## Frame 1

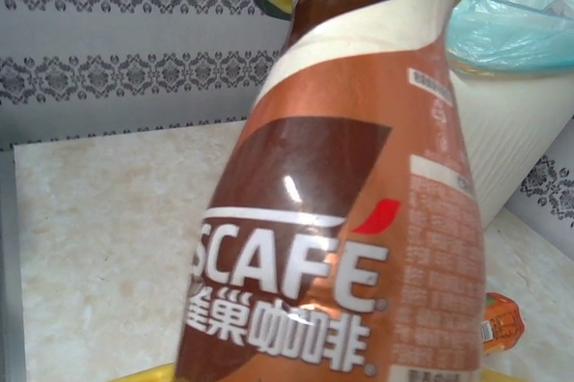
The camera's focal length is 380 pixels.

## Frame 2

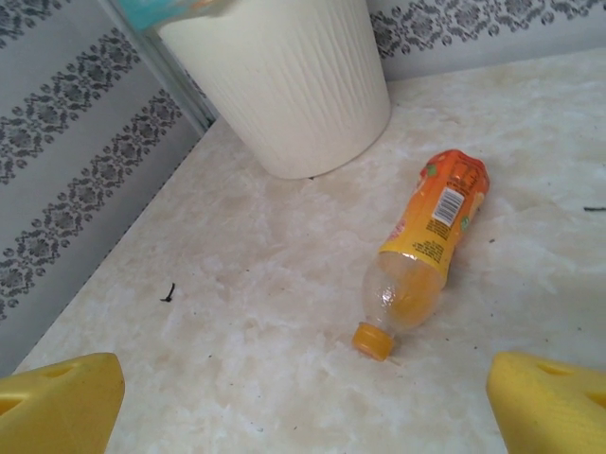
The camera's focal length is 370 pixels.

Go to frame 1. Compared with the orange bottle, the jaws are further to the left in the image.
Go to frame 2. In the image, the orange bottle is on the right.
